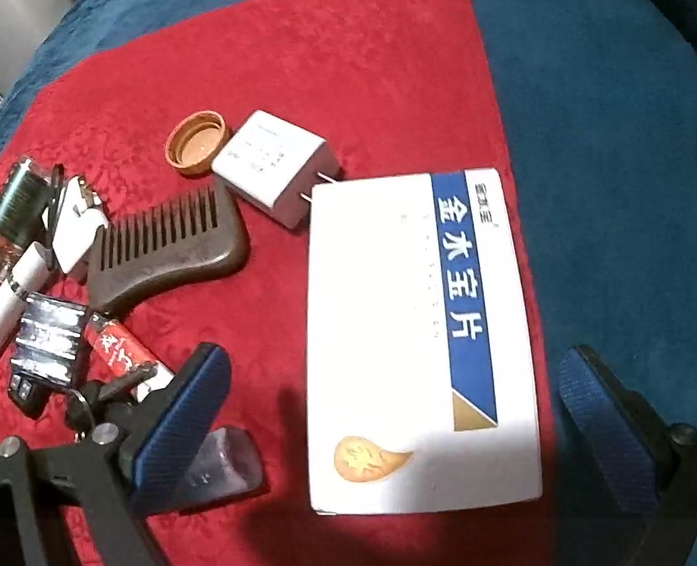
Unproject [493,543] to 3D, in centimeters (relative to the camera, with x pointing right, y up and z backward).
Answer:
(5.0, -10.0, -11.9)

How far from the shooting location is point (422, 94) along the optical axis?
0.20 meters

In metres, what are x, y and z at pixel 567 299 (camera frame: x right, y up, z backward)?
(0.087, -0.008, -0.142)

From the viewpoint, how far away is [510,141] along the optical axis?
0.17 metres

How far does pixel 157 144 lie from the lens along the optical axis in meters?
0.23

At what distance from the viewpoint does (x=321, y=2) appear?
0.821 feet

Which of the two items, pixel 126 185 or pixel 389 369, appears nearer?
pixel 389 369

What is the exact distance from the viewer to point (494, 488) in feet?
0.35

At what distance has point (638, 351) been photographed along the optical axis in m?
0.13

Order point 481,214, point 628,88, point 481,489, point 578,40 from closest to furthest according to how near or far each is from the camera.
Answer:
point 481,489 < point 481,214 < point 628,88 < point 578,40

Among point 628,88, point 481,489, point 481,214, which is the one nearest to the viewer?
point 481,489

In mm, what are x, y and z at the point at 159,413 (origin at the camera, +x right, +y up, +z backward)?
(-44, -31, -81)

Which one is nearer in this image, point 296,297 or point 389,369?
point 389,369

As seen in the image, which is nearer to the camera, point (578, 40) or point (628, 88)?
point (628, 88)

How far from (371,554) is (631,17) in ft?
1.16

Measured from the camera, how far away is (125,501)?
0.06 meters

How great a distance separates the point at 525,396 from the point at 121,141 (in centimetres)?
28.8

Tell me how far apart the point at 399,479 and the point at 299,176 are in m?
0.12

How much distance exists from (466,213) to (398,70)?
0.387ft

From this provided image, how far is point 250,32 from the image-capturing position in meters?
0.25

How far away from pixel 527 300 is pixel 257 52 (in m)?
0.24

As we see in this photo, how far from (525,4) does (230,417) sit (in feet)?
1.01

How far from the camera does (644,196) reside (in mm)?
144
